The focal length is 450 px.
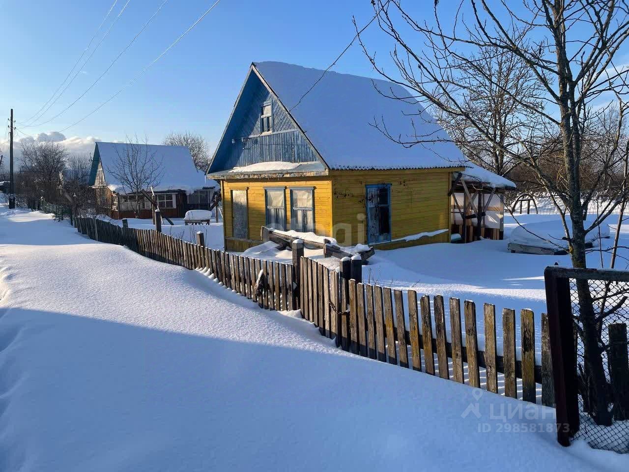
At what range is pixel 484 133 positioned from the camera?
3.58 meters

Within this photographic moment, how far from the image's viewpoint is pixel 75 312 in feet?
18.9

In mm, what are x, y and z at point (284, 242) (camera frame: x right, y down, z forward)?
(-904, 184, 13406)

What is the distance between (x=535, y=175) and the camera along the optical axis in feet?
13.0

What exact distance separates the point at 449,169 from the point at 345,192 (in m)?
5.10

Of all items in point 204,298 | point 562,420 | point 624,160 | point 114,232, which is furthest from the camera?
point 114,232

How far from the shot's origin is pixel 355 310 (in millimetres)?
4965

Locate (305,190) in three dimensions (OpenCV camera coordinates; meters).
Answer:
(-0.28, -1.43, 13.91)

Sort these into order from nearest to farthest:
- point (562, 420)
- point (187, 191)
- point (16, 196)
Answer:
1. point (562, 420)
2. point (187, 191)
3. point (16, 196)

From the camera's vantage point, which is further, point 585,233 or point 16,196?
point 16,196

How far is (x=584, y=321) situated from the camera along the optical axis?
10.7 ft

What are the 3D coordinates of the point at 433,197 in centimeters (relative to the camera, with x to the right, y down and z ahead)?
(428, -137, 1616)

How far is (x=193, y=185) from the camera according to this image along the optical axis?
36.9 m

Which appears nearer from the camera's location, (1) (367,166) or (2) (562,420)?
(2) (562,420)

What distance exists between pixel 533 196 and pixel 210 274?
623 centimetres

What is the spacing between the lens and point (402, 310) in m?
4.43

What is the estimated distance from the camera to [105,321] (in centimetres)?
539

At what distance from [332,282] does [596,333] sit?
9.00ft

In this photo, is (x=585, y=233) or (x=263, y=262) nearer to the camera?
(x=585, y=233)

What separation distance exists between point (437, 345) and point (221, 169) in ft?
49.4

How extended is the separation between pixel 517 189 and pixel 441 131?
8.20 m

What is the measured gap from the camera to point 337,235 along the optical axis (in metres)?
13.3

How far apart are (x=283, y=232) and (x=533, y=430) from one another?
36.1 feet
